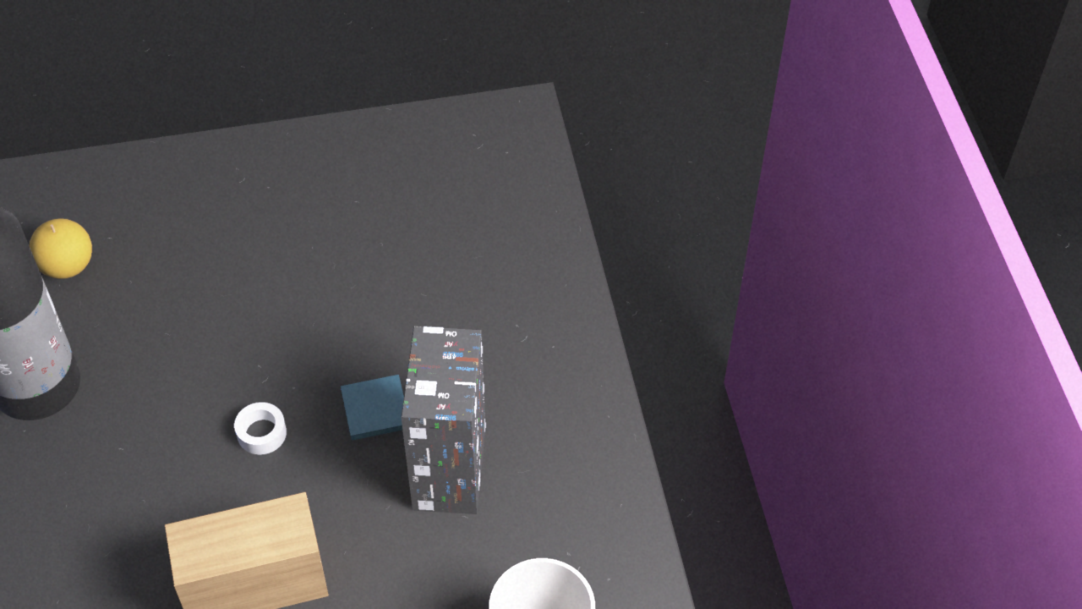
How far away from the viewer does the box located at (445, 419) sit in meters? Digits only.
1.43
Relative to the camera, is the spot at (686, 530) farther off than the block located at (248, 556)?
yep
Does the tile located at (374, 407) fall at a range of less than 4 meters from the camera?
yep
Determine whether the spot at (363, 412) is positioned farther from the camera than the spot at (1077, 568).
yep
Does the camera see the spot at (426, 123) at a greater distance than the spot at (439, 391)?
yep
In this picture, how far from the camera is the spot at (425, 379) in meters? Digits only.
1.45
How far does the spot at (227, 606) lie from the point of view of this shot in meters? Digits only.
1.48
